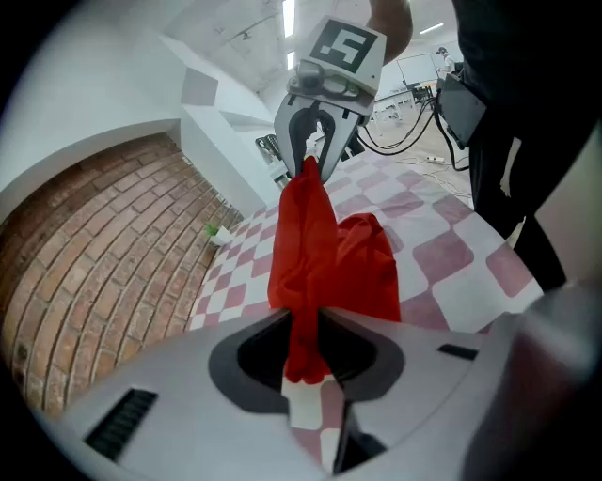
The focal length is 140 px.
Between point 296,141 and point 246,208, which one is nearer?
point 296,141

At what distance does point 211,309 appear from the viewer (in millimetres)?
354

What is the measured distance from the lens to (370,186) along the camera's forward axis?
342 mm

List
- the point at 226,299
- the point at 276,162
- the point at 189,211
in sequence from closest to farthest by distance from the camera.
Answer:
the point at 226,299 < the point at 189,211 < the point at 276,162

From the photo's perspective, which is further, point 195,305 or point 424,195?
point 195,305

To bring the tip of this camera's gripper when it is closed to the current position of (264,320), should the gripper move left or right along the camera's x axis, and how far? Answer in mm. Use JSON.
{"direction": "left", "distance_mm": 32}

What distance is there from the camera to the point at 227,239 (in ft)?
2.018

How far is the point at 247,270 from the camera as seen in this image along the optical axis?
0.386 m

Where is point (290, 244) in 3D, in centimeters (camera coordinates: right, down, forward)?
(-1.0, 0.5, 12.5)

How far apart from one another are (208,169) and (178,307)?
745 millimetres

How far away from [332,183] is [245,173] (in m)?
0.619

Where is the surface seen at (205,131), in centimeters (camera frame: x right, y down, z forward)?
(-52.7, -59.6, 58.2)

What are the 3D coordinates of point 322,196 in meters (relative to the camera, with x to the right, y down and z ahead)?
(0.022, -0.045, 0.147)

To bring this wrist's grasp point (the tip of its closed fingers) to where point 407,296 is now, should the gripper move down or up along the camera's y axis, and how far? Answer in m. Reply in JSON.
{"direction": "down", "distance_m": 0.021}

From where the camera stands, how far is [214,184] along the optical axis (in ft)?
2.554

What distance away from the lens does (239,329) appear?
67mm

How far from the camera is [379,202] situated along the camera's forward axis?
0.288 metres

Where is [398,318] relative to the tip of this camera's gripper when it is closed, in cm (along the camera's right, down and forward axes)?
(11.1, 4.5, 3.2)

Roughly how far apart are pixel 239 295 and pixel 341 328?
32.9cm

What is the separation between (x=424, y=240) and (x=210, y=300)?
55.9cm

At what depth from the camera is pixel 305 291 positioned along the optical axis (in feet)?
0.360

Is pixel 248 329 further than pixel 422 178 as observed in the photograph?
No

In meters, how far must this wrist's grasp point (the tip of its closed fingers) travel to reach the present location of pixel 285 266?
0.038

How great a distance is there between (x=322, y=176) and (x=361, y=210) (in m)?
0.176

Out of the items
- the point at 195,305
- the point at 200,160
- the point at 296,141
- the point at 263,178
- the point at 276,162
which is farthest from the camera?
the point at 276,162

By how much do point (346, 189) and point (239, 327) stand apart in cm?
41.2

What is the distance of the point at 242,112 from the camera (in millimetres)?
1355
